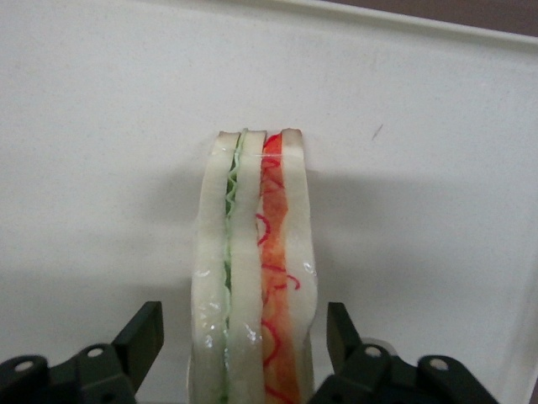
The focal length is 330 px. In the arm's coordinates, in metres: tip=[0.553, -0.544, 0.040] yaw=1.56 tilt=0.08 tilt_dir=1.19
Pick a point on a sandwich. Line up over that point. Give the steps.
Sandwich: at (255, 278)
Going straight down, the gripper lands at: (247, 311)
Gap right in the image ≈ 0.004 m
Gap up in the image ≈ 0.033 m
Image right, in the arm's axes = (cos(yaw), sin(yaw)) = (cos(1.56), sin(1.56)) = (0.011, 1.000)
Image up, in the arm's axes = (-sin(yaw), cos(yaw)) = (-1.000, 0.011)
Move = gap right × image right + gap up × image up = 0.004 × (0.011, 1.000) + 0.033 × (-1.000, 0.011) = (-0.033, 0.004) m
New position = tip + move = (0.553, -0.544) + (-0.033, 0.004) = (0.520, -0.540) m
Length of the move = √((-0.033)² + 0.004²) = 0.033 m
Lined up before moving (within 0.02 m)? 0.033 ≥ 0.02, so no
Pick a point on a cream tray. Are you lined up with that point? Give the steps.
Cream tray: at (101, 101)
Going straight down, the gripper lands at: (247, 311)
Gap right in the image ≈ -0.074 m
Gap up in the image ≈ 0.105 m
Image right, in the arm's axes = (cos(yaw), sin(yaw)) = (cos(1.56), sin(1.56)) = (0.011, 1.000)
Image up, in the arm's axes = (-sin(yaw), cos(yaw)) = (-1.000, 0.011)
Move = gap right × image right + gap up × image up = -0.074 × (0.011, 1.000) + 0.105 × (-1.000, 0.011) = (-0.106, -0.073) m
New position = tip + move = (0.553, -0.544) + (-0.106, -0.073) = (0.447, -0.617) m
Length of the move = √((-0.106)² + (-0.073)²) = 0.129 m
Lined up (within 0.02 m)? 0.129 ≥ 0.02, so no
